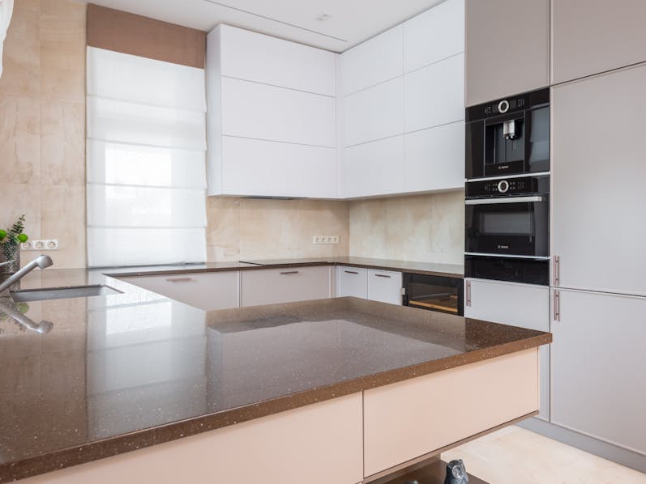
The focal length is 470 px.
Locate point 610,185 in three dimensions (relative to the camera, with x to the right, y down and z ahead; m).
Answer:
(1.41, -0.28, 2.22)

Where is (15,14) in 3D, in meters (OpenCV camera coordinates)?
(-2.08, -1.54, 3.22)

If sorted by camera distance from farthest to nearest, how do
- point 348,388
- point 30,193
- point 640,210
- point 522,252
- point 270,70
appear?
point 270,70, point 30,193, point 522,252, point 640,210, point 348,388

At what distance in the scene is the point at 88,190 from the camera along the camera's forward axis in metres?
3.43

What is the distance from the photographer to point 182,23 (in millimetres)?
3732

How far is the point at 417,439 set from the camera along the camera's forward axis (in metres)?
0.94

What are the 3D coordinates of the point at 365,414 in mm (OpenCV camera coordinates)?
(78, 319, 860)

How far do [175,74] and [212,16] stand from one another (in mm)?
538

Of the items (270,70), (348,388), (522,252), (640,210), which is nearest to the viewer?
(348,388)

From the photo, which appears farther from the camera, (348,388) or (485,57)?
(485,57)

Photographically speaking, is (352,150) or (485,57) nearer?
(485,57)

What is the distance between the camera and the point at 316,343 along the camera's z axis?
3.55 ft

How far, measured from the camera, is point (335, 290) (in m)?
4.03

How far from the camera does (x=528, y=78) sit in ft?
8.38

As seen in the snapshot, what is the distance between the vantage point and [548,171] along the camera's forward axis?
8.09 ft

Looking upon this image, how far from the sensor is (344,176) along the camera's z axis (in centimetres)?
429

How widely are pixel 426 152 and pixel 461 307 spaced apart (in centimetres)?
118

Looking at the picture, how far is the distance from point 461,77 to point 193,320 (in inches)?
102

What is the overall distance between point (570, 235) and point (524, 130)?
647mm

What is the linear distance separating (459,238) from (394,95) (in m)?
1.25

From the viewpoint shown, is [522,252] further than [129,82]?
No

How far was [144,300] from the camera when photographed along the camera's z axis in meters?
1.77

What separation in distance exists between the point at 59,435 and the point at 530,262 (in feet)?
8.00
